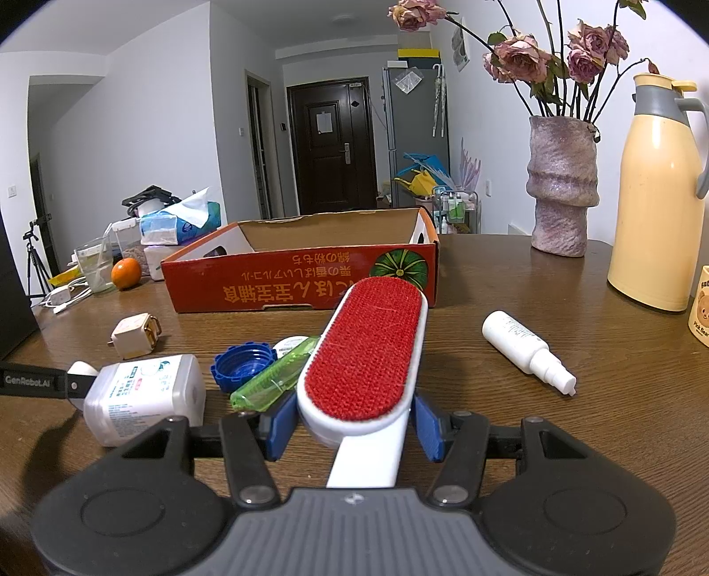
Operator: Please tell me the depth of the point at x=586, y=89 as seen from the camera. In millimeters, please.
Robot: roughly 310 mm
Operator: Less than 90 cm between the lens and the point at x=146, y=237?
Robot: yes
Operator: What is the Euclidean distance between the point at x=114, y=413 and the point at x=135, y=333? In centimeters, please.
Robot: roughly 15.0 cm
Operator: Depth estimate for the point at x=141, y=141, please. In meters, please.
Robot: roughly 2.275 m
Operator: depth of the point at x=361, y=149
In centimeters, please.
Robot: roughly 425.1 cm
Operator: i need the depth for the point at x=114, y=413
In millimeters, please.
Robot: roughly 166 mm
